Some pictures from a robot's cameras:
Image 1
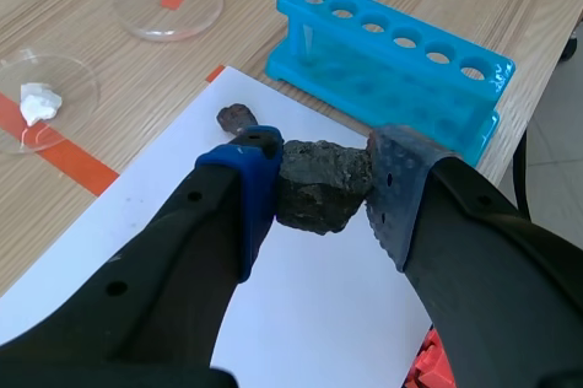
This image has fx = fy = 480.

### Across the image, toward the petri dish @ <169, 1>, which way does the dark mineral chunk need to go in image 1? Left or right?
left

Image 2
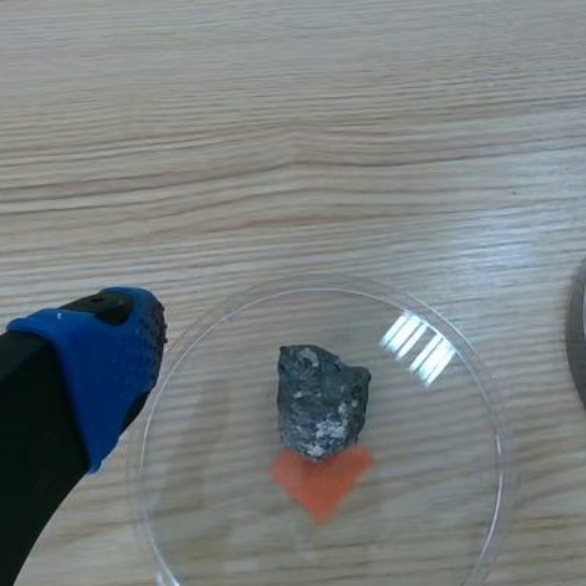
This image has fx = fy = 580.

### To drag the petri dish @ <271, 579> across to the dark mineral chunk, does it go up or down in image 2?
up

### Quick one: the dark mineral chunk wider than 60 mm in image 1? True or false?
false

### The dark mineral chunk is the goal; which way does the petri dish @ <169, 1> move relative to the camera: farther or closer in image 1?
closer

